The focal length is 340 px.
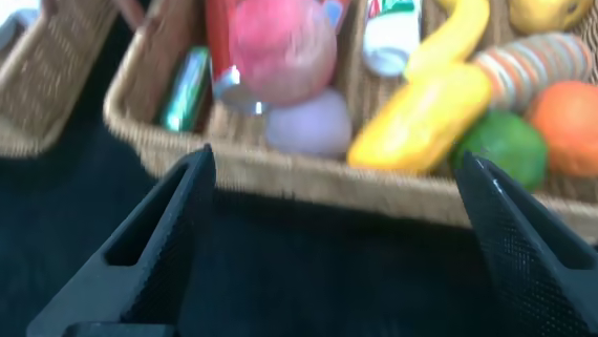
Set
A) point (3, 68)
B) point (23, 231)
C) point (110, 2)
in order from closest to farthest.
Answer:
1. point (3, 68)
2. point (23, 231)
3. point (110, 2)

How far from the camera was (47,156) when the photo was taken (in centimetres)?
28.6

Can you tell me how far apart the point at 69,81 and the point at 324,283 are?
273mm

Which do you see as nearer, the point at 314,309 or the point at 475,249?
the point at 314,309

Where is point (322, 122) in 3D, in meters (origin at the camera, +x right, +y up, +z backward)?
(0.017, 0.033, -0.247)

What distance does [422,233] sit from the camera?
0.270 metres

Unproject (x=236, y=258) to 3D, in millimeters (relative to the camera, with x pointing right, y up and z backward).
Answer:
(-47, -68, -257)

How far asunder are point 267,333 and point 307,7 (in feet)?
0.714

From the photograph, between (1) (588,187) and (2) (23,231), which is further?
(1) (588,187)

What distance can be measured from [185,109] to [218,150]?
0.277 ft

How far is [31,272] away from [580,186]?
1.459 feet

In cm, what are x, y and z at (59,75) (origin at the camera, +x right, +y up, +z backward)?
(-19.6, 7.6, -28.6)

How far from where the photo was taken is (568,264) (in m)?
0.082

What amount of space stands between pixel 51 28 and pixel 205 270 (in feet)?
0.722

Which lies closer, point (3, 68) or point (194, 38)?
point (3, 68)

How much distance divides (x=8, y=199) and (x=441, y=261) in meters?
0.341

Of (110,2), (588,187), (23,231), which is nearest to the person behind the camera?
(23,231)

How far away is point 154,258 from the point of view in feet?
0.272

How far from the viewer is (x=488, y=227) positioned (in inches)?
4.21

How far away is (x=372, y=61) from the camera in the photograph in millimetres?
307

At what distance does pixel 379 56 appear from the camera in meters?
0.300

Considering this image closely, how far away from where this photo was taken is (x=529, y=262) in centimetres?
8.4

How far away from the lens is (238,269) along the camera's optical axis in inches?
10.00
